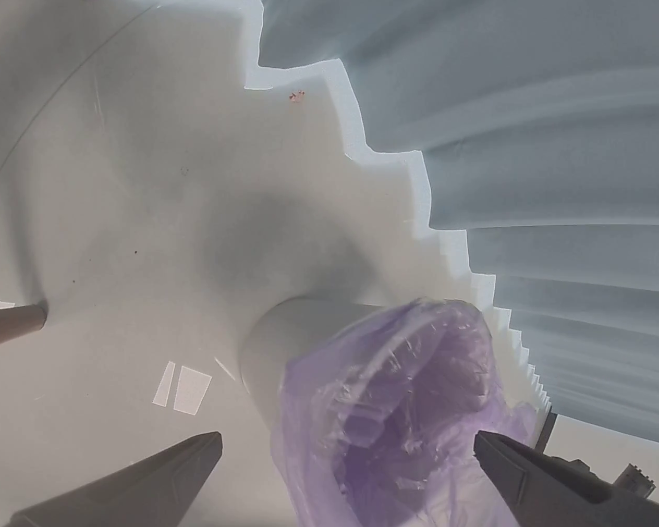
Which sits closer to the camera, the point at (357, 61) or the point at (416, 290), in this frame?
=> the point at (357, 61)
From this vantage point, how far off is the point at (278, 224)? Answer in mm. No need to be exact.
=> 373 mm
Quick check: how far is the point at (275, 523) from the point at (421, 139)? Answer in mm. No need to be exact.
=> 706 mm
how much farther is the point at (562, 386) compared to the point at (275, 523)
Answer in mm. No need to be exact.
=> 703 mm
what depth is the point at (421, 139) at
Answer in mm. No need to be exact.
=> 398 mm
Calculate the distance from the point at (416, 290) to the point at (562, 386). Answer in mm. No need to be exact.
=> 1314 mm
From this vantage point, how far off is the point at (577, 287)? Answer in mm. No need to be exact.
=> 496 mm
